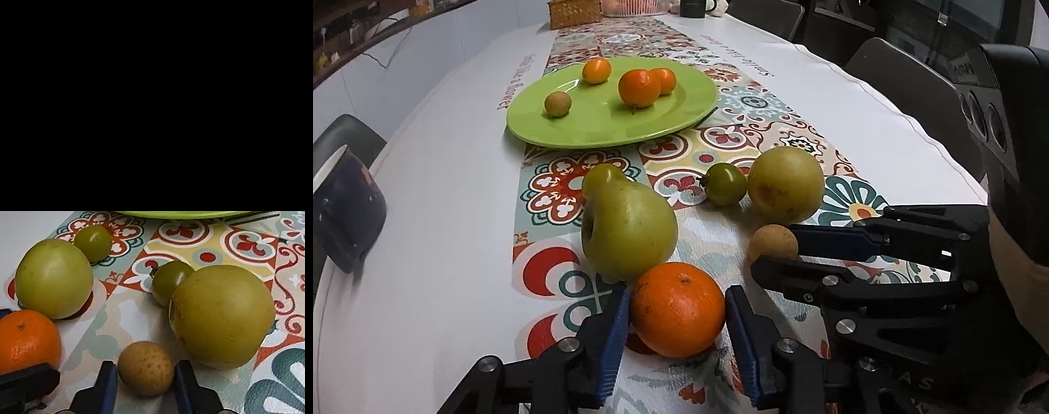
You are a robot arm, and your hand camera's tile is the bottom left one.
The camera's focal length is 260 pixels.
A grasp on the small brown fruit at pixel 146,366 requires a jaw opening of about 2.4 cm.
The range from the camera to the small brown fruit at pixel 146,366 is 10.8 cm.
